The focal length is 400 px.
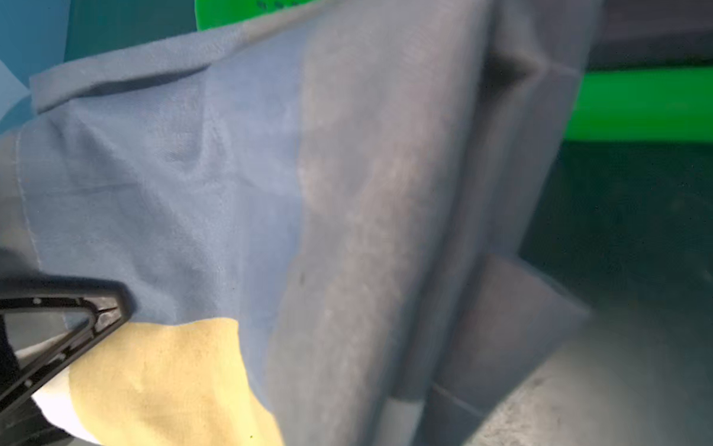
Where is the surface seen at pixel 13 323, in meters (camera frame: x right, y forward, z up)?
(-0.141, 0.149, -0.038)

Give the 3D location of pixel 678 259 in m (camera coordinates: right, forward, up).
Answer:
(0.143, 0.191, -0.016)

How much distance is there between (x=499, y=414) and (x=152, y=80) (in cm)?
23.2

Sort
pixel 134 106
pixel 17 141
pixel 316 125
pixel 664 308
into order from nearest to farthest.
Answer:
pixel 316 125 < pixel 134 106 < pixel 17 141 < pixel 664 308

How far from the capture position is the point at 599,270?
0.205 metres

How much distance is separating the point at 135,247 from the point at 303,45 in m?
0.120

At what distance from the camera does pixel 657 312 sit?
7.65 inches

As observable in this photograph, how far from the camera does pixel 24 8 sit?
465 millimetres

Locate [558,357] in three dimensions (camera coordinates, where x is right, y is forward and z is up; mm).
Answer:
(104, 213, -66)

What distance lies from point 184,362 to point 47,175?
0.298ft

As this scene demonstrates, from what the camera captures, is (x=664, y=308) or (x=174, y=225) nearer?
(x=174, y=225)

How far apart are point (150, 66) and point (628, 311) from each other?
0.228 meters

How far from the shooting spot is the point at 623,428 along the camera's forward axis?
199 mm

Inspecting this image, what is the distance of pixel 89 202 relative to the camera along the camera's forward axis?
0.151m

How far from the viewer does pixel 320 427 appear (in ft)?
0.211

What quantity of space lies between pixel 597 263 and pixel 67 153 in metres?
0.242

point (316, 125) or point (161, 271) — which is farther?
point (161, 271)

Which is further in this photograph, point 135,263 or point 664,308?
point 664,308

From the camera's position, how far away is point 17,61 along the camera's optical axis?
19.08 inches

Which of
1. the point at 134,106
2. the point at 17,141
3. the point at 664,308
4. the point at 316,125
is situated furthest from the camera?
the point at 664,308

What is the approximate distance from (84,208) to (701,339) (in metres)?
0.268

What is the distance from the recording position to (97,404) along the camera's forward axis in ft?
0.551

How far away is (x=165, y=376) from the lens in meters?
0.168
